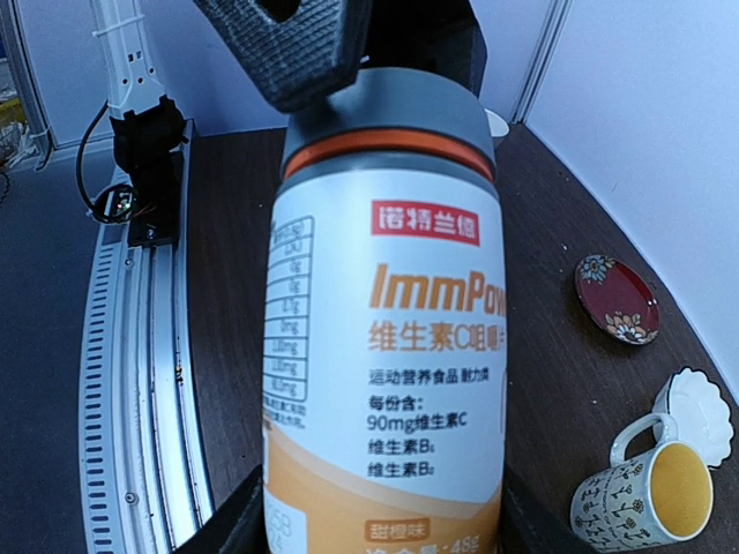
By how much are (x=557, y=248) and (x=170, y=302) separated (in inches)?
20.89

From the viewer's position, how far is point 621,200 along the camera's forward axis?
633mm

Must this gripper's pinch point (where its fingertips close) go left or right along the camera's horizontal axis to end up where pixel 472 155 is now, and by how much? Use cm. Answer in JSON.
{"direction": "right", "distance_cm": 1.8}

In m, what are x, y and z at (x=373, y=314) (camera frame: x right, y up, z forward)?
(0.000, -0.006, 0.061)

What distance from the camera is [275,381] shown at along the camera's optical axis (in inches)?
2.67

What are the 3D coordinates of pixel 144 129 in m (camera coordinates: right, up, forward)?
(-0.262, 0.164, 0.372)

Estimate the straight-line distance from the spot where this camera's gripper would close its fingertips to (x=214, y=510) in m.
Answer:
0.270

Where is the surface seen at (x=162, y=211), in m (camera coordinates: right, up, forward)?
(-0.280, 0.082, 0.459)

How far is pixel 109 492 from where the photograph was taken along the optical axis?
0.255 m

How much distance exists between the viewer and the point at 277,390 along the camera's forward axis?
6.7cm

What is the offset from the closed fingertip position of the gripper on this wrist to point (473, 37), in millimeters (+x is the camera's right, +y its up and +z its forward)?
(34, 139, 27)

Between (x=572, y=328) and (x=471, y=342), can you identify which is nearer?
(x=471, y=342)

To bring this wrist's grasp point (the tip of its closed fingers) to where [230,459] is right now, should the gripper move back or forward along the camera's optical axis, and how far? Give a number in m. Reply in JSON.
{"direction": "forward", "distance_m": 0.213}

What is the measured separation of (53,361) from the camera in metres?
0.315

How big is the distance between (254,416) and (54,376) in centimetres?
22.9

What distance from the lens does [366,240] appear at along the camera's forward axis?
6.3cm

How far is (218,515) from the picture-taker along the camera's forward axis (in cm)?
6.6

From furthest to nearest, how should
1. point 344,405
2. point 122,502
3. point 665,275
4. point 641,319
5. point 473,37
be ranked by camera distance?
point 665,275 → point 641,319 → point 122,502 → point 473,37 → point 344,405

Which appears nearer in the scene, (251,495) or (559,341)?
(251,495)

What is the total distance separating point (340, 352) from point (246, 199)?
1.641ft

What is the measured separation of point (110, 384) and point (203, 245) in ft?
0.673

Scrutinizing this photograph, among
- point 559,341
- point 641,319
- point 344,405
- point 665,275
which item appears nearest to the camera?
point 344,405

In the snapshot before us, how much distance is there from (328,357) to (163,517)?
1.070 feet

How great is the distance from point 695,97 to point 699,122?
0.043m

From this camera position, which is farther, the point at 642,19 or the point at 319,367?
the point at 642,19

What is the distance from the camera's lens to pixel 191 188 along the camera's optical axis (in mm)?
515

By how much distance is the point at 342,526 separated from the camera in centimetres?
5.5
